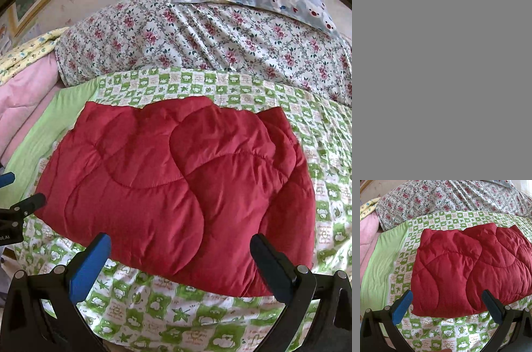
Which is at less depth: the puffy red quilted garment at (x=475, y=271) or the floral sheet at (x=451, y=197)? -> The puffy red quilted garment
What's the additional depth of the spot at (x=396, y=218) compared with the spot at (x=384, y=271)? -> About 115 mm
Verify: the green-and-white checked cotton bedspread at (x=448, y=332) has smaller depth from the camera than the spot at (x=433, y=231). Answer yes or no. -> Yes
which is nearer, the spot at (x=422, y=223) or the spot at (x=466, y=327) -> The spot at (x=466, y=327)
